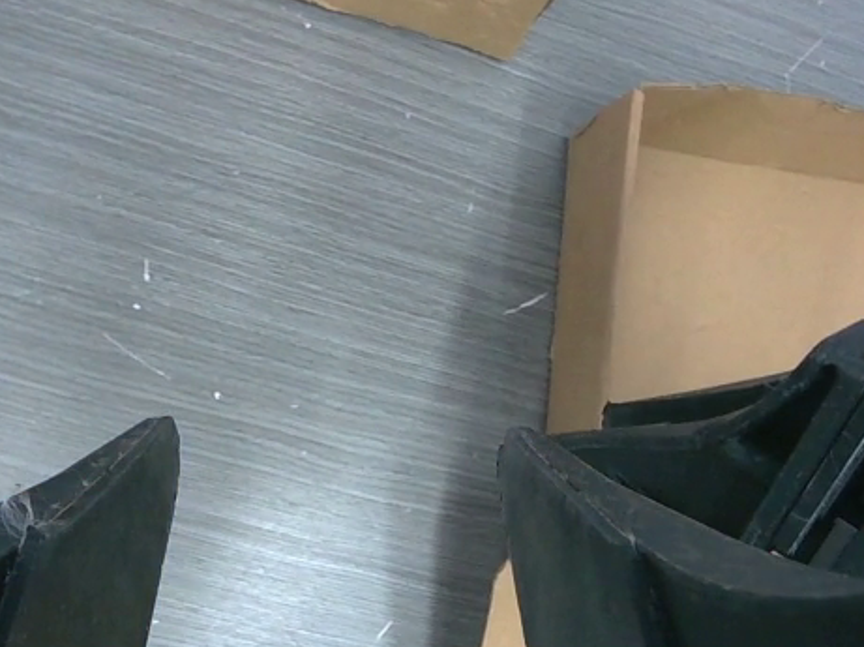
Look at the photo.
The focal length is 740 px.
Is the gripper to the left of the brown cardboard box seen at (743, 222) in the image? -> yes
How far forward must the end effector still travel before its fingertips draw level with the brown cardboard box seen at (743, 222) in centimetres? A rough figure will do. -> around 22 centimeters
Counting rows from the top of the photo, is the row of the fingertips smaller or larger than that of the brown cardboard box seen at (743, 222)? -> larger
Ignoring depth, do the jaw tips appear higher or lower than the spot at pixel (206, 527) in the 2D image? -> higher
